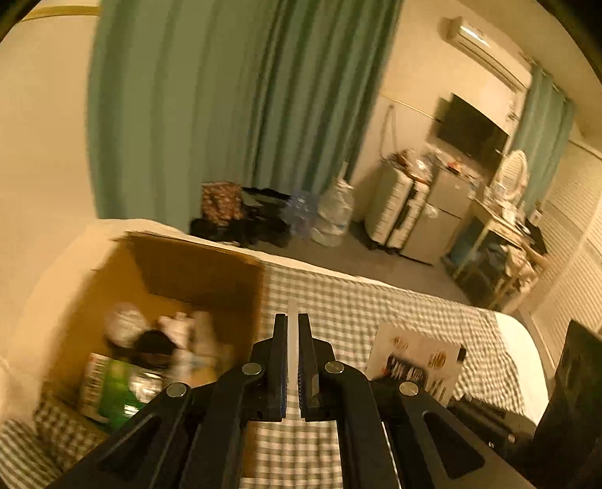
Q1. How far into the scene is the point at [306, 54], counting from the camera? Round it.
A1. ~139 cm

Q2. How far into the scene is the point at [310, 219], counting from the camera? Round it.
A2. ~158 cm

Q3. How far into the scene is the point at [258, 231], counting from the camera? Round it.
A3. ~147 cm

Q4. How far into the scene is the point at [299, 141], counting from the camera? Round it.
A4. ~180 cm

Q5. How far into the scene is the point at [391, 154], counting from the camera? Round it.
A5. ~173 cm

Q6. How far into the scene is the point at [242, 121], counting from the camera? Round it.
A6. ~159 cm

